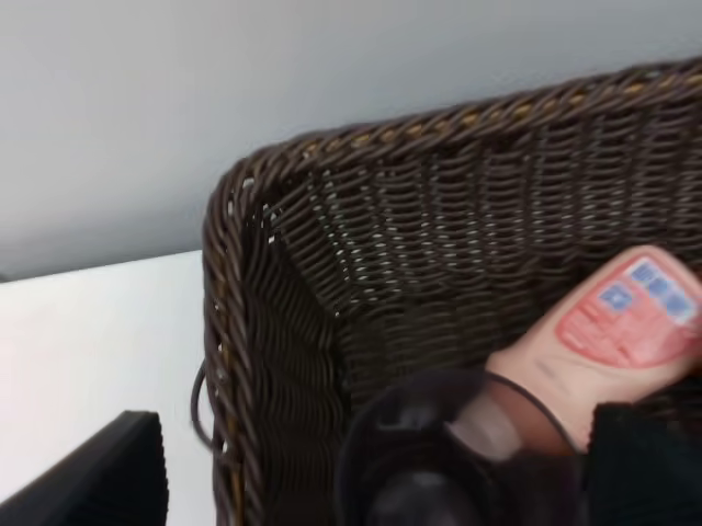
Is the gripper pointing at the dark basket at (381, 252) tightly enough, meaning within 0.02 m?
No.
how far do the fingers have to go forward to get to the dark basket at (381, 252)
No need to be exact. Tell me briefly.
Close to 0.17 m.
